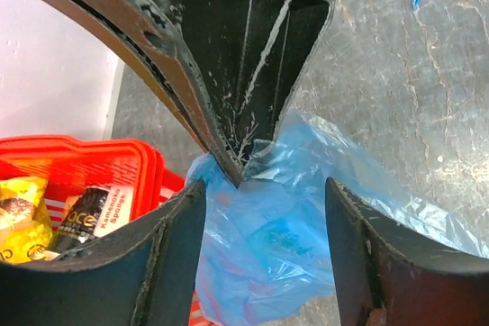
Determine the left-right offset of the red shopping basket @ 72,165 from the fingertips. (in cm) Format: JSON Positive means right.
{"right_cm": -21.4}

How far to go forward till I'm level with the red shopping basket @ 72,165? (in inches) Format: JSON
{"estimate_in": 5.9}

